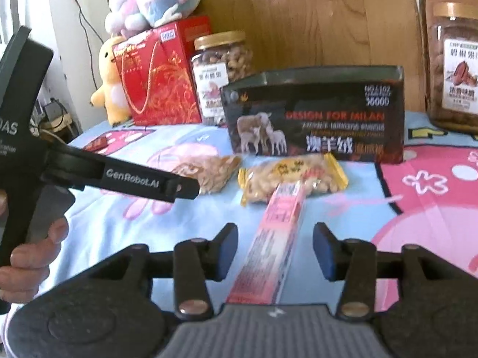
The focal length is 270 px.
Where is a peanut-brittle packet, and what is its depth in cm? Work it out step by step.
Location: (321, 174)
Edge pixels: (239, 185), (342, 170)
Span in the image = √((342 − 239)² + (185 − 170)²) = 104 px
Actual span ≈ 9.5 cm
Depth = focal length × actual span / span in the image = 270 × 9.5 / 104 = 24.7 cm
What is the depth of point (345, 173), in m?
0.26
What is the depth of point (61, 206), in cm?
13.7
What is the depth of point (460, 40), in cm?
26.2
